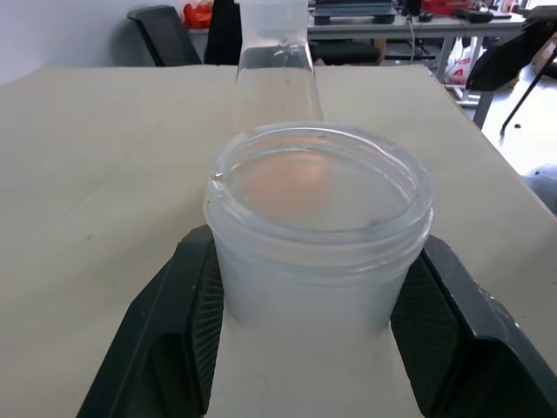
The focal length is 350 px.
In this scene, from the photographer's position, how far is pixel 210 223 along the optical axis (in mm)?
70

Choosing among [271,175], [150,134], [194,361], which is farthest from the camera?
[150,134]

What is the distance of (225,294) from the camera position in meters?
0.082

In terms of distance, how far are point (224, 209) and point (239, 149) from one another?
0.081ft

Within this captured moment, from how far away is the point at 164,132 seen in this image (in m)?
0.425

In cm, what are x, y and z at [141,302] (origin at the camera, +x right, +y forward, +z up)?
(-2.5, 6.2, -1.7)

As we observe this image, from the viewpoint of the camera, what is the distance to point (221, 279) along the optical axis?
0.261 feet

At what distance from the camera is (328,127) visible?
0.093m

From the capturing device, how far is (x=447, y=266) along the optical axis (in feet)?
0.224

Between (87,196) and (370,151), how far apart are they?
300mm

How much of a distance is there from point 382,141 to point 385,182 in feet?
0.044

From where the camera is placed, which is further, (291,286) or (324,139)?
(324,139)

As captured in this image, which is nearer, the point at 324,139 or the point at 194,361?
the point at 194,361

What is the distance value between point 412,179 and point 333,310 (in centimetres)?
3.5

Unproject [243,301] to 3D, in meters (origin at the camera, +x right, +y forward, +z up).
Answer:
(-0.008, 0.076, -0.020)

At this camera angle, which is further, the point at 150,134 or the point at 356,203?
the point at 150,134

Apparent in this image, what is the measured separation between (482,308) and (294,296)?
0.034 m

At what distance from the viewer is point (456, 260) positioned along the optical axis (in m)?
0.070

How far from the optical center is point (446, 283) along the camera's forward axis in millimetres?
64

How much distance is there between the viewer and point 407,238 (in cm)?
6.6

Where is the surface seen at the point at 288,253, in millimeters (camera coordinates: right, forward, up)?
(2, 63, -8)

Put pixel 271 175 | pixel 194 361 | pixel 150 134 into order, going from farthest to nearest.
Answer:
pixel 150 134, pixel 271 175, pixel 194 361

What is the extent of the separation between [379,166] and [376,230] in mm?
28
